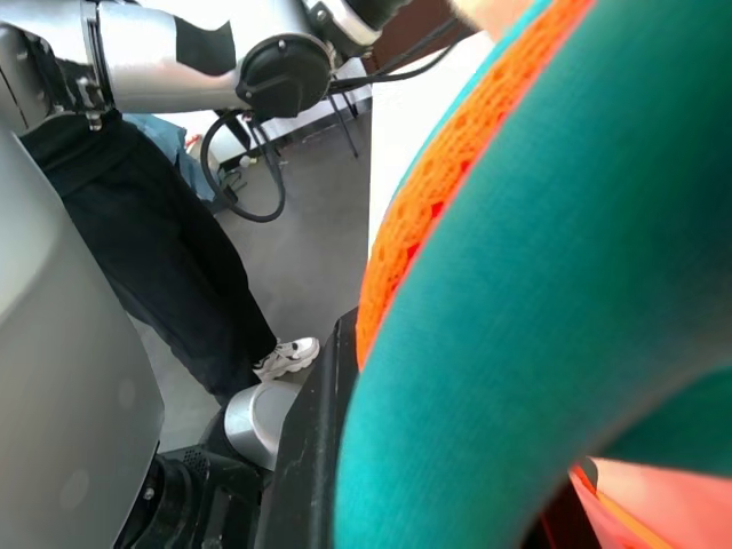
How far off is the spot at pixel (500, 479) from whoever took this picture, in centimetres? 5.2 cm
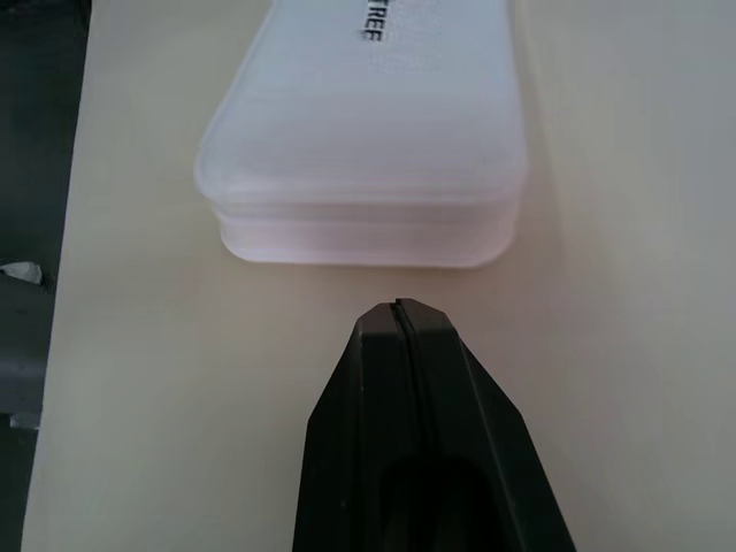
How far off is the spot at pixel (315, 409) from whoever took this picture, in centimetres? 6.6 cm
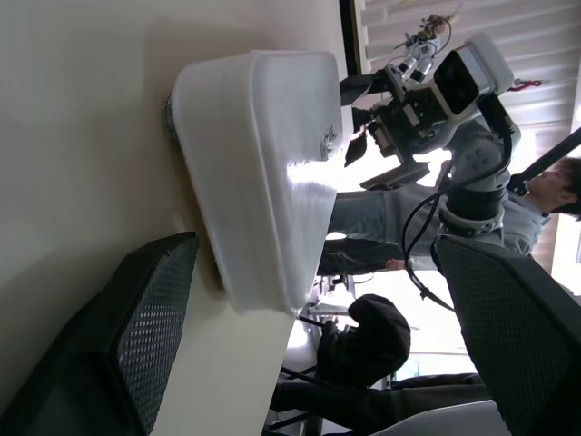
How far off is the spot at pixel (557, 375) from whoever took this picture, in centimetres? 5.7 cm
